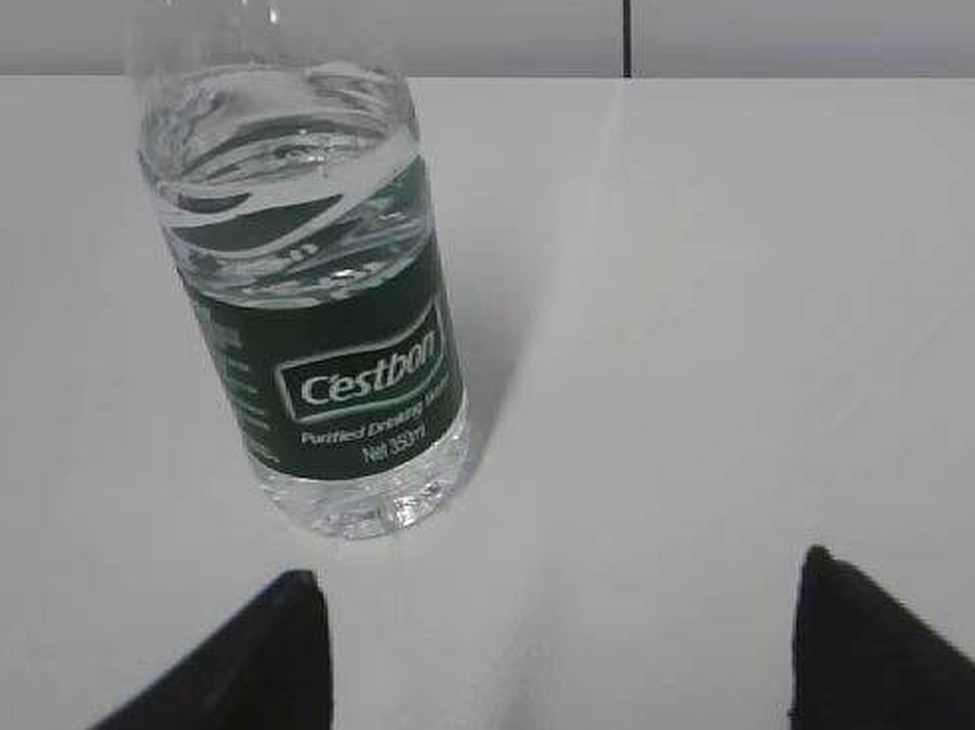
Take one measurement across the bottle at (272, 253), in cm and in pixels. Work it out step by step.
Physical span ≈ 5.8 cm
Edges: (176, 273), (433, 221)
Apparent span = √((433 − 176)² + (273 − 221)²) = 262 px
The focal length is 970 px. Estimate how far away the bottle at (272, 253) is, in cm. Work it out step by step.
Depth = focal length × physical span / apparent span = 970 × 5.8 / 262 = 21.5 cm
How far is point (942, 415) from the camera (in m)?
0.288
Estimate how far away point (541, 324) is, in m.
0.334
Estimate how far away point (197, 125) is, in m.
0.198
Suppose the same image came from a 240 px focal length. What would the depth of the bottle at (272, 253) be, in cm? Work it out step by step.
Depth = focal length × physical span / apparent span = 240 × 5.8 / 262 = 5.3 cm
